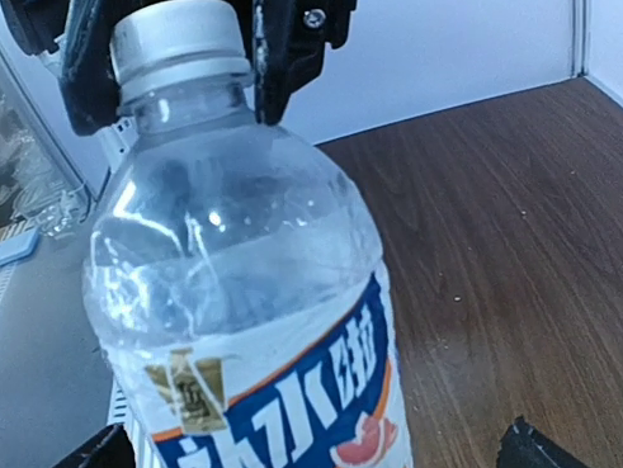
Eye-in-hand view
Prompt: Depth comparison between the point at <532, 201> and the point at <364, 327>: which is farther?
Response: point at <532, 201>

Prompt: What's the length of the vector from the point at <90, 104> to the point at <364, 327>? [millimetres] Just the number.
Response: 67

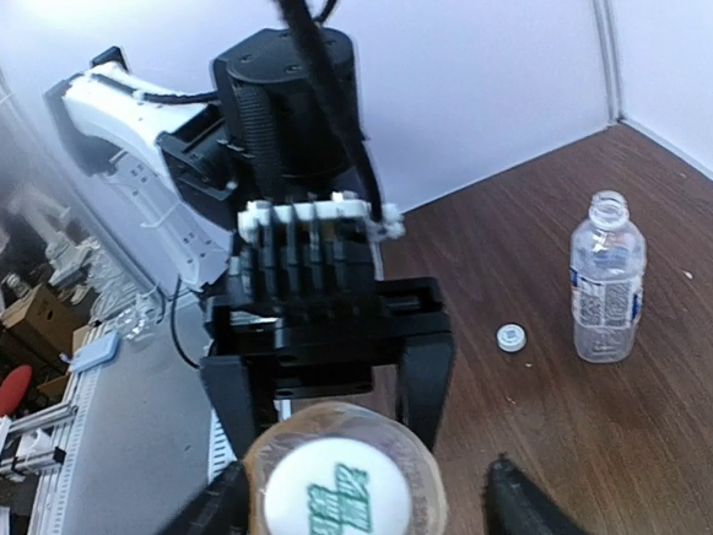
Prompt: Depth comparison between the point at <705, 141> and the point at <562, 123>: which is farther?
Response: point at <562, 123>

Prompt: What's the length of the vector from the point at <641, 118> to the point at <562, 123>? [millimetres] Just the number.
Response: 161

